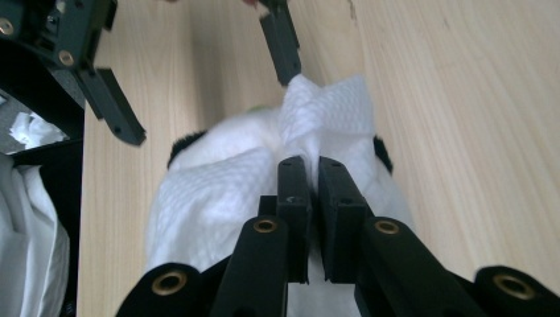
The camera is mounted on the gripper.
Q: For this image, determine the depth of the spot at pixel 74,61. In cm, please. No need to be exact. Spell it out.
A: Thirteen centimetres
Q: the camera and the spot at pixel 552,169 less than 12 centimetres apart? (Y/N)
A: N
Q: Can you tell me which is farther away, the spot at pixel 480,200 or the spot at pixel 313,41?
A: The spot at pixel 313,41
Q: which is nearer, the spot at pixel 278,27 or the spot at pixel 198,57
A: The spot at pixel 278,27
